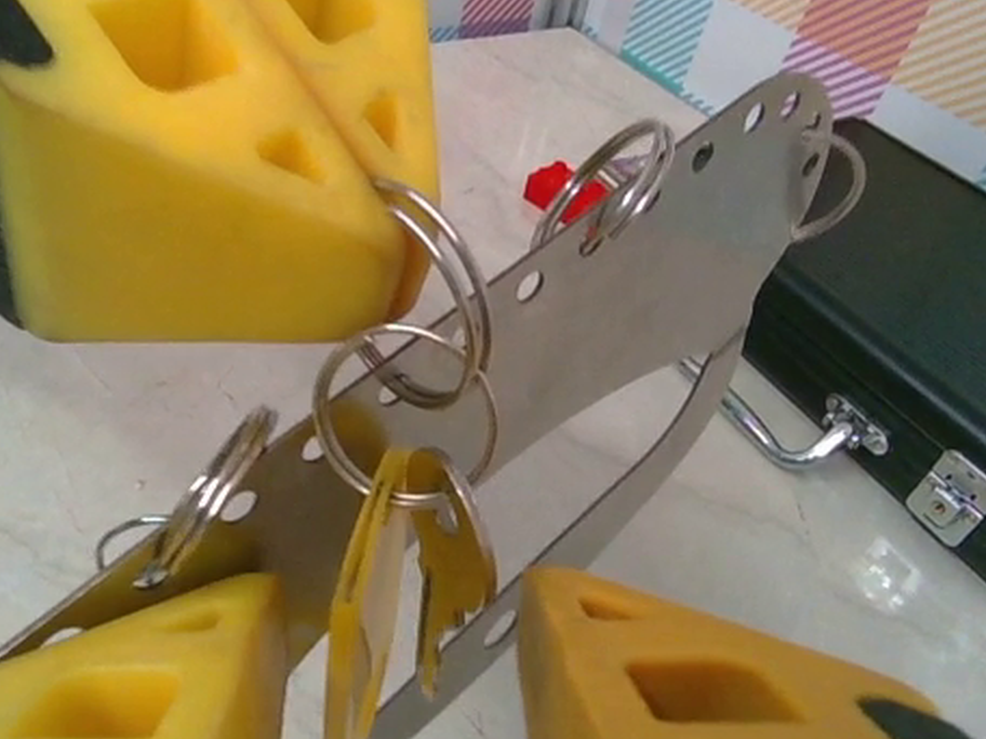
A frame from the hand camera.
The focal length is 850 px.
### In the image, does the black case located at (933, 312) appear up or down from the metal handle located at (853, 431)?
up

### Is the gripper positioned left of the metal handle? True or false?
true

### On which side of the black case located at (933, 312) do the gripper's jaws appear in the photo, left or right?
left

